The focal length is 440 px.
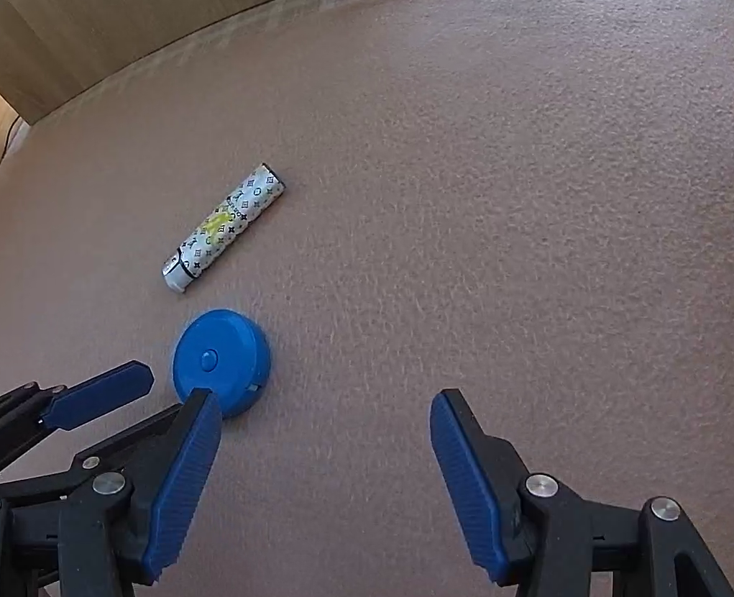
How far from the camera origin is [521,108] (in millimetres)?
185

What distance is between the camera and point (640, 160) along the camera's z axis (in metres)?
0.15

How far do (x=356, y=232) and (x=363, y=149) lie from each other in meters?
0.05

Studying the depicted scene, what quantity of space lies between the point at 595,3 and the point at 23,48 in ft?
1.93

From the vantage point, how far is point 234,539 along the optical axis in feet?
0.55

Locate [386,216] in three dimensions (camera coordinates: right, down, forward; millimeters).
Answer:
(9, -36, 194)

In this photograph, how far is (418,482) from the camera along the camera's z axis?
5.97 inches

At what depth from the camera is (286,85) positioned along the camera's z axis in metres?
0.25

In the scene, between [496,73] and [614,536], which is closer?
[614,536]

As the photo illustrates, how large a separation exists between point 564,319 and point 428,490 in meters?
0.08

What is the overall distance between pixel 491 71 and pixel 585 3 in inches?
3.26

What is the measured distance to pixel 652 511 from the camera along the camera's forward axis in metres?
0.07

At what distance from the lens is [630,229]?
0.491ft

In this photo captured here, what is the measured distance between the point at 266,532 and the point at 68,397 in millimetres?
109

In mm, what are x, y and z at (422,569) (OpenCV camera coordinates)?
(22, 98, 139)

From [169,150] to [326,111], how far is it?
13.0 cm

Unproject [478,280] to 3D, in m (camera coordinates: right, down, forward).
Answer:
(0.043, -0.007, 0.168)

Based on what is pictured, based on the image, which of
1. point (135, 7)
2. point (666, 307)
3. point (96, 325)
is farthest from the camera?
point (135, 7)

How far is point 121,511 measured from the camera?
66 mm

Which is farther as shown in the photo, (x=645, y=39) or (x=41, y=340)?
(x=41, y=340)

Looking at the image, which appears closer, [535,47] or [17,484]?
[17,484]

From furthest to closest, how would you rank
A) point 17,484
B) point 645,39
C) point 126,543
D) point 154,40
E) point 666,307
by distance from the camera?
point 154,40 > point 645,39 > point 666,307 > point 17,484 > point 126,543

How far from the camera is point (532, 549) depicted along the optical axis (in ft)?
0.21
